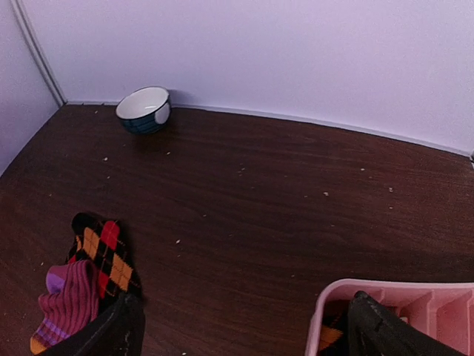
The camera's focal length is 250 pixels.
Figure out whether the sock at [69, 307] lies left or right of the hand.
left

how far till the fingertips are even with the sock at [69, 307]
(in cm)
9.3 cm

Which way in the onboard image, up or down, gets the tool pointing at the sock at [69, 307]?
down

